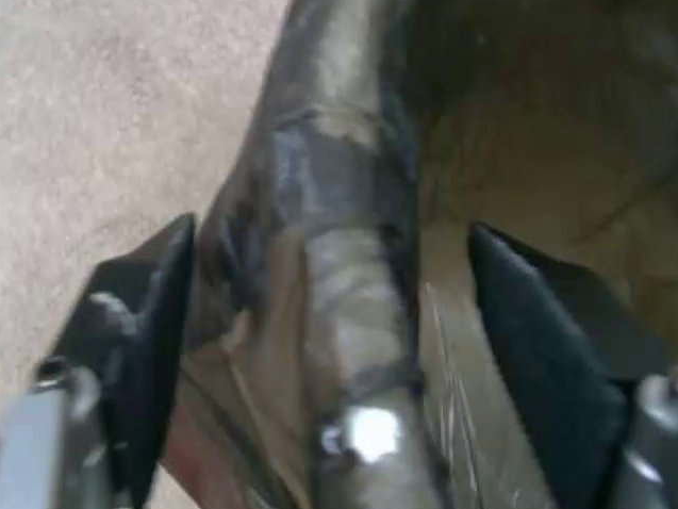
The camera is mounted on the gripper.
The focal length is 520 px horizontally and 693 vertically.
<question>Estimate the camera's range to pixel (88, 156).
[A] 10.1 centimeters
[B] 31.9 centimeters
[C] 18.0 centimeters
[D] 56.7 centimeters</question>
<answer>B</answer>
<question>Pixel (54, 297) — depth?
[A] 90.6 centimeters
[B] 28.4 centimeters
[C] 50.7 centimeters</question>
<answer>B</answer>
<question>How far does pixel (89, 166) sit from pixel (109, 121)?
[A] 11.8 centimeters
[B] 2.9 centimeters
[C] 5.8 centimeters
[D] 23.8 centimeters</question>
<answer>B</answer>
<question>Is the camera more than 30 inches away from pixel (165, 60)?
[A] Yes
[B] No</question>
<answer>B</answer>
